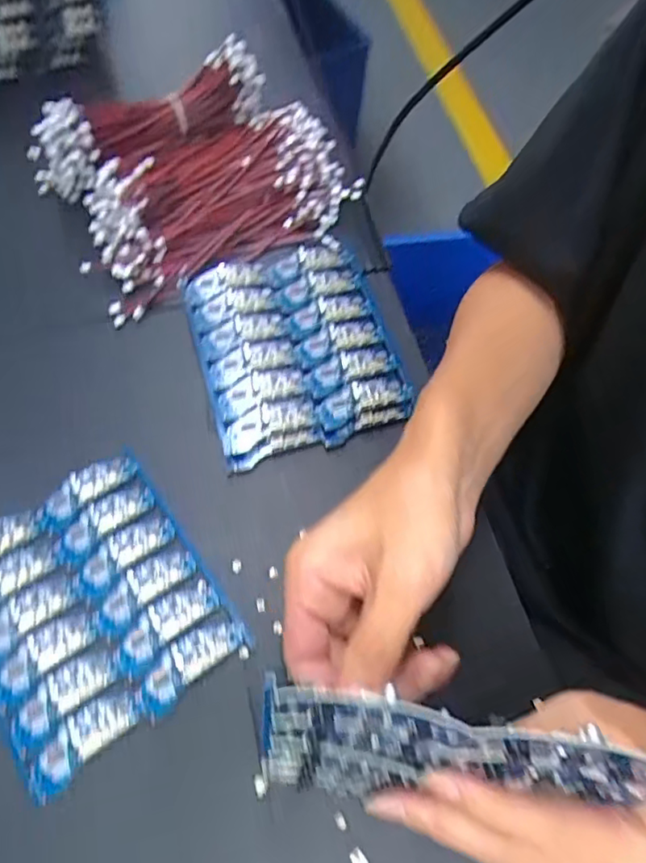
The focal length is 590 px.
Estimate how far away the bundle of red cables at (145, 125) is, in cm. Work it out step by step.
Endpoints: (28, 160), (263, 74)
Actual size ≈ 21.0 cm
Apparent size = sqrt((263 - 28)^2 + (160 - 74)^2) = 250 px
Distance from the camera = focal length * actual size / apparent size = 590 * 21.0 / 250 = 49.6 cm
